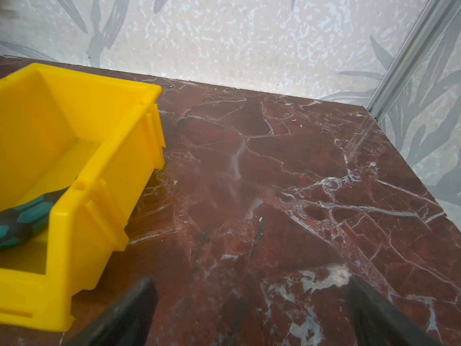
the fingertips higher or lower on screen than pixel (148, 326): Higher.
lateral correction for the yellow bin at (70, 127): Left by 21 cm.
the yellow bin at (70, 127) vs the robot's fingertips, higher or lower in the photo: Higher.
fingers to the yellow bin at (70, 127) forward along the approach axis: 15 cm.
